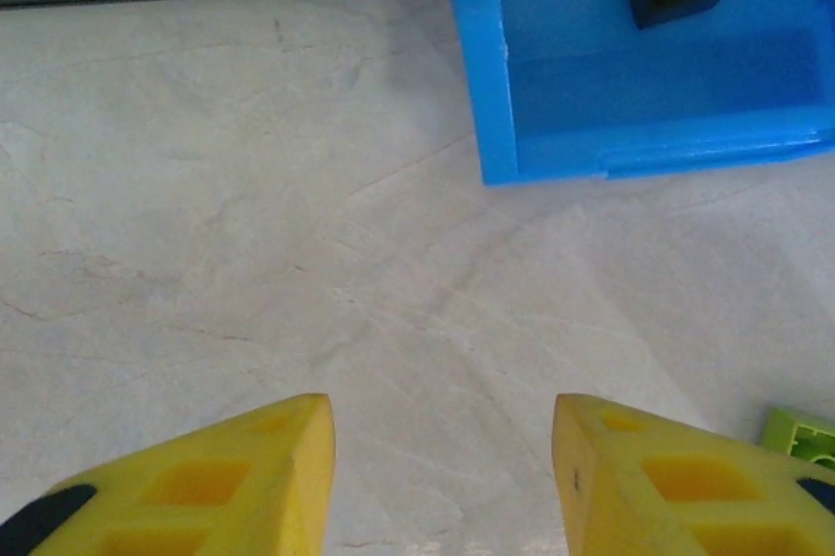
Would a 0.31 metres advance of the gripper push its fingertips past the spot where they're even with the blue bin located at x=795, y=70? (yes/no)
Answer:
yes
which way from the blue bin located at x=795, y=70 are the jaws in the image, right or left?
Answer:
left
